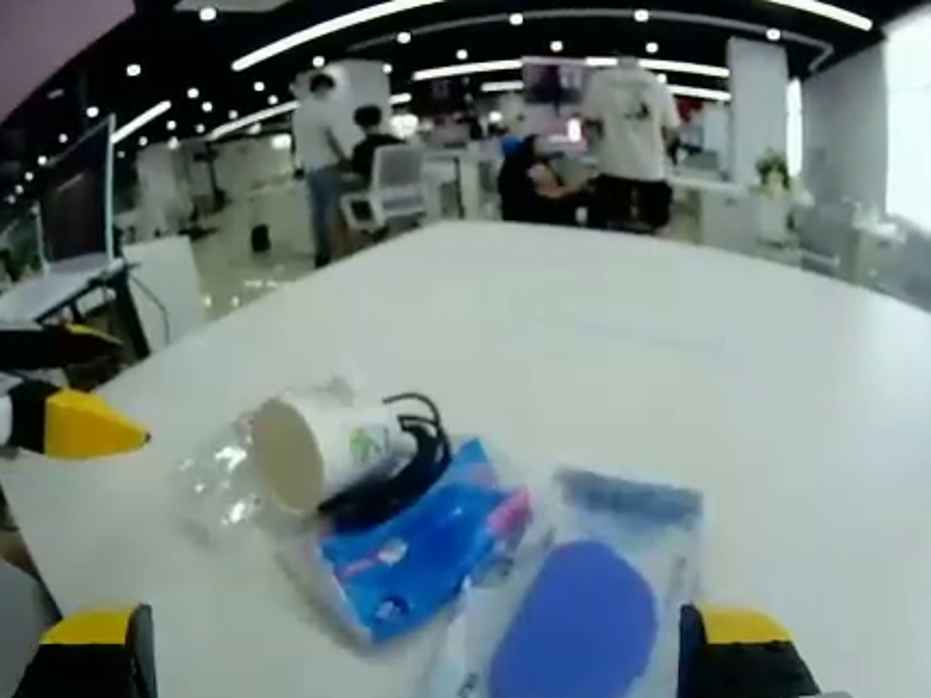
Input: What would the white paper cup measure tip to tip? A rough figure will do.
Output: 9 centimeters
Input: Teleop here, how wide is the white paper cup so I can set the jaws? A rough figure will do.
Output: 6 centimeters
